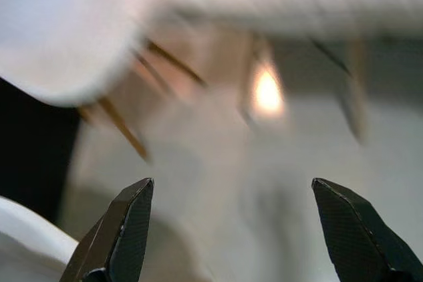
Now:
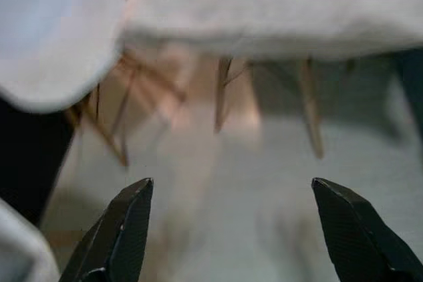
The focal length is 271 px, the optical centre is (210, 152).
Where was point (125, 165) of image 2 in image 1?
[144, 155]
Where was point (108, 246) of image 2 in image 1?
on the gripper
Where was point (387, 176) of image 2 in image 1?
out of view
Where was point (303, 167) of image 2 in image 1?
[342, 154]
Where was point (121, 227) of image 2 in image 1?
on the gripper
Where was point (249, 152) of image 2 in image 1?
[280, 139]
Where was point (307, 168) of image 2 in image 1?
[347, 155]
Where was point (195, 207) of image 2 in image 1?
[226, 200]
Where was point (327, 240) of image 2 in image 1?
on the gripper
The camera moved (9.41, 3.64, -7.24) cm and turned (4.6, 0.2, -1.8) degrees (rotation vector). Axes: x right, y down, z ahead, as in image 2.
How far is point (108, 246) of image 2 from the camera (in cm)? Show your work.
In image 1: it moves with the camera, so can't triangulate
Estimated depth ~ 7.1 cm
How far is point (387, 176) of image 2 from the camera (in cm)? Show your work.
In image 1: out of view, so can't triangulate
Estimated depth ~ 82.3 cm
